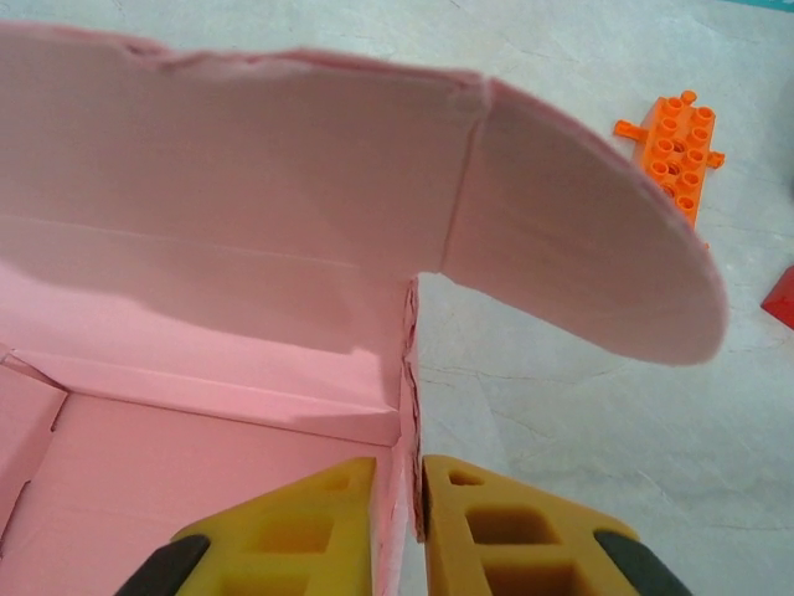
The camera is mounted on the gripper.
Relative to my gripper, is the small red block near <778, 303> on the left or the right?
right
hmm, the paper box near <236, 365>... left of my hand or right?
left
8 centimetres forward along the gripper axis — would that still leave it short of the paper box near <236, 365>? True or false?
false
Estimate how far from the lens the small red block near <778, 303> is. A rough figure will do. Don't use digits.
twenty-three centimetres
